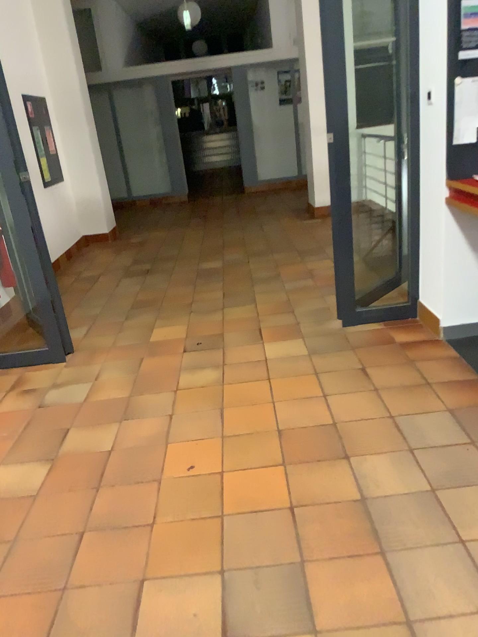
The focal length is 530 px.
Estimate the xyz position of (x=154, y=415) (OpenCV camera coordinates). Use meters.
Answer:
(-0.42, 0.52, 2.62)

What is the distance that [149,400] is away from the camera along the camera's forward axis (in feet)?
9.08

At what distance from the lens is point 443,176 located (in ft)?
8.85

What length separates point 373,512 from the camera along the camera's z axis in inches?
71.3

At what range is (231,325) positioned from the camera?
143 inches

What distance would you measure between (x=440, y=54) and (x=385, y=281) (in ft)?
5.93

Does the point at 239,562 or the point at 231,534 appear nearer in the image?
the point at 239,562

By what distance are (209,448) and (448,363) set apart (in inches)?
52.1

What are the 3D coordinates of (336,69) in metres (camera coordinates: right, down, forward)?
(0.53, -1.32, 2.86)

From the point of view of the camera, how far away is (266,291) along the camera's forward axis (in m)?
4.24

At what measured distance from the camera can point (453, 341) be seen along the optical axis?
2867 mm

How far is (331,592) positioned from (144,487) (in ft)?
2.82

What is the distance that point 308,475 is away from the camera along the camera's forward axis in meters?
2.04

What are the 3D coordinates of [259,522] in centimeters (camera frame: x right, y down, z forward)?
(7, 73, 183)

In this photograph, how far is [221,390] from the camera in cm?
278

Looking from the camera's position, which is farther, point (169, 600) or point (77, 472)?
point (77, 472)

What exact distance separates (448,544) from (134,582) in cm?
99

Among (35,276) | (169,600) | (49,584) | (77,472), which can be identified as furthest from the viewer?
(35,276)

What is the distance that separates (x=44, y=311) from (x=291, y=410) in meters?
1.76

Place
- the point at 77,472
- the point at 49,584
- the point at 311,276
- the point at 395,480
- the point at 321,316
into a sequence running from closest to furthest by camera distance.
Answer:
the point at 49,584 → the point at 395,480 → the point at 77,472 → the point at 321,316 → the point at 311,276

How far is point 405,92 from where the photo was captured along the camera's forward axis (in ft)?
9.52

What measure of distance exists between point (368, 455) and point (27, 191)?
2.45 m

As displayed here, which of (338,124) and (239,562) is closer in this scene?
(239,562)
